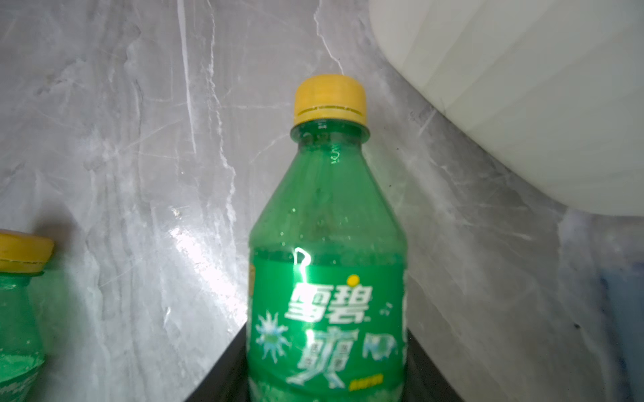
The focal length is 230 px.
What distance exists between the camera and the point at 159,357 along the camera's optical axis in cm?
12.7

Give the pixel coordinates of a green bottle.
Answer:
[327, 244]

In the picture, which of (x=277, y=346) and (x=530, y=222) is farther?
(x=530, y=222)

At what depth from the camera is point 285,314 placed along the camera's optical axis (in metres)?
0.06

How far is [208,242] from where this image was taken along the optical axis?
0.440ft

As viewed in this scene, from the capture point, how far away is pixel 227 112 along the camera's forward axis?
0.468 ft

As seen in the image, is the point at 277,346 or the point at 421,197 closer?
the point at 277,346

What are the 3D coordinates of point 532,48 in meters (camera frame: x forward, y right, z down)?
(0.074, 0.070, -0.047)

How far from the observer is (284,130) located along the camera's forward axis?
14.0 centimetres

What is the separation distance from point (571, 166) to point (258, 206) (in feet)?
0.50

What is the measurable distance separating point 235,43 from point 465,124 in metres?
0.15

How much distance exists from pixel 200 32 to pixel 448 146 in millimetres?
174

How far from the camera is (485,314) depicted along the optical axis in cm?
12.6

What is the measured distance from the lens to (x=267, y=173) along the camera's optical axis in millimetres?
138

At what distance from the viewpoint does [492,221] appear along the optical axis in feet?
0.43

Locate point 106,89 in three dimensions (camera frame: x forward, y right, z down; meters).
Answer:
(0.147, -0.140, -0.067)

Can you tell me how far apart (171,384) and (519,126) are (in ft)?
0.70
